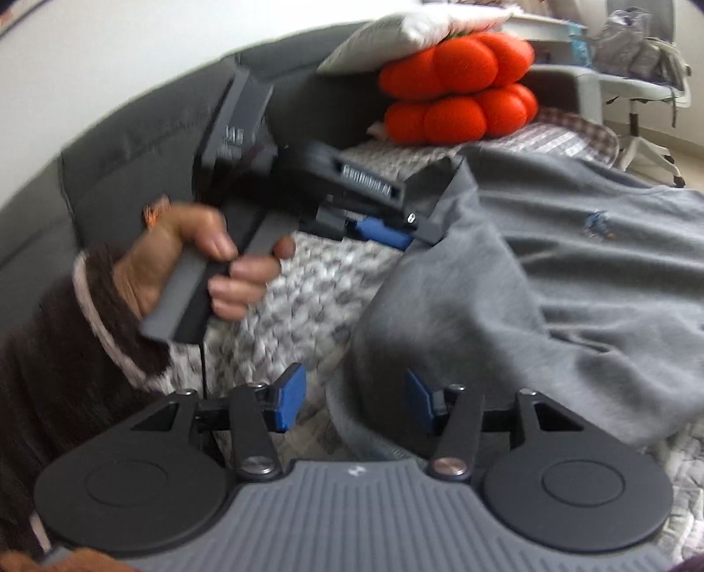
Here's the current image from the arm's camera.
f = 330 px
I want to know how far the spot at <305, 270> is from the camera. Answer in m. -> 0.38 m
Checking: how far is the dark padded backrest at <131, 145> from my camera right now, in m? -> 0.61 m
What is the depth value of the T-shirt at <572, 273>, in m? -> 0.22 m
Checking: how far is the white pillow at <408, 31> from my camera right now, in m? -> 0.46 m
